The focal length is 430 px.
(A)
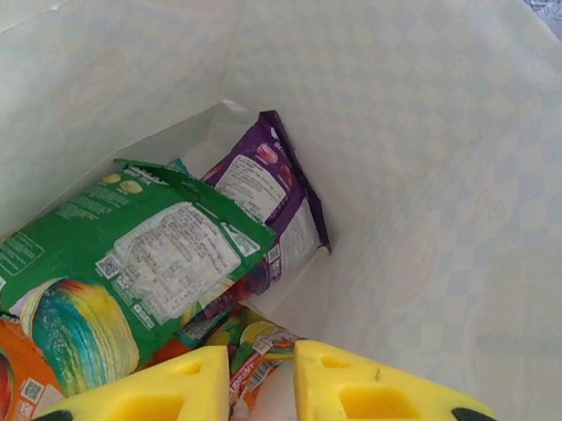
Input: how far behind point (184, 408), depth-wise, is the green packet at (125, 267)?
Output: It's 18.4cm deeper.
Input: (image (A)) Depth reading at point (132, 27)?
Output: Looks like 20.4cm.
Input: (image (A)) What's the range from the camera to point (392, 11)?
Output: About 20.0cm.
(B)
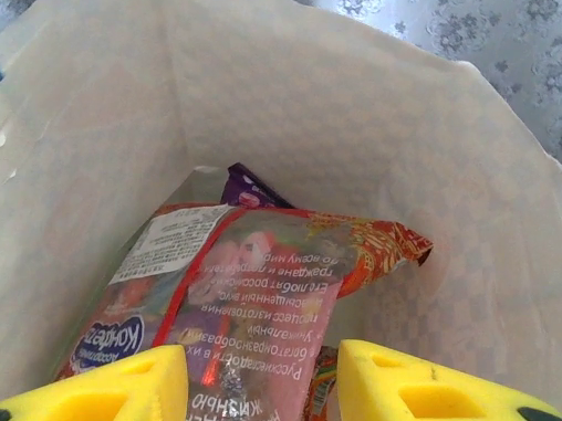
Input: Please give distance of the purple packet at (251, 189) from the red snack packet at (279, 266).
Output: That's roughly 15.3cm.
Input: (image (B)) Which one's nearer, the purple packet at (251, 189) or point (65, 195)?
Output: Point (65, 195), it seems.
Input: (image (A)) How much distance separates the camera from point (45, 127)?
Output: Close to 21.0cm.
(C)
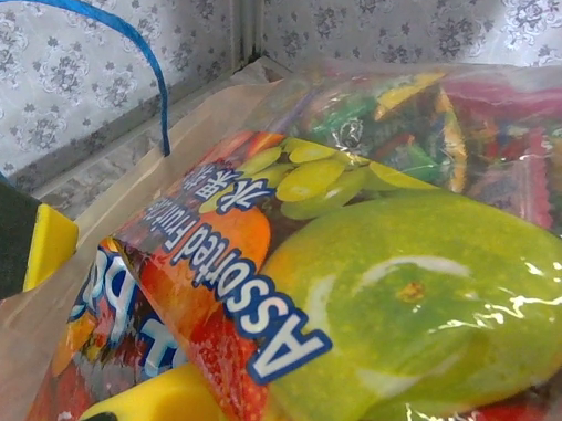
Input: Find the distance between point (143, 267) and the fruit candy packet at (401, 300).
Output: roughly 6.3cm
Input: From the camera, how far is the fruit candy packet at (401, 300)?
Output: It's 6.4cm away.
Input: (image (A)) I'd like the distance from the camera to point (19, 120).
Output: Approximately 18.9cm.
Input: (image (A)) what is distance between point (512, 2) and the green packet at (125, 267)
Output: The distance is about 22.7cm.
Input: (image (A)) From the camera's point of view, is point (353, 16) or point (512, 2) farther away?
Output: Point (353, 16), by depth.
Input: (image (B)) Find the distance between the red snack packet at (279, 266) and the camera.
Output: The depth is 22.2cm.
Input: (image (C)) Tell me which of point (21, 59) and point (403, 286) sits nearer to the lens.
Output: Point (403, 286), I think.
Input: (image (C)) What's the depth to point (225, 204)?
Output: The depth is 10.0cm.
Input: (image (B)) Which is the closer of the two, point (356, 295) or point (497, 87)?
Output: Point (356, 295) is nearer.
